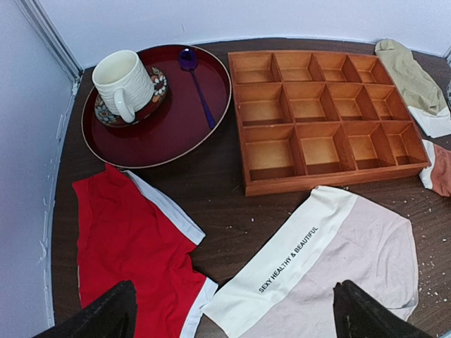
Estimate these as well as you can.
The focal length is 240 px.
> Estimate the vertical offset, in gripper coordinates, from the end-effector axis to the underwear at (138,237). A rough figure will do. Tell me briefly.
Move the gripper 5 inches down.
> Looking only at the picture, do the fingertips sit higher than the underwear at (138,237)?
No.
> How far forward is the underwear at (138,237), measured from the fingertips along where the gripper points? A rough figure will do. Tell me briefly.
Around 8 inches to go.
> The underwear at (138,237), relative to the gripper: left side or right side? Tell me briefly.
Going by the photo, left.
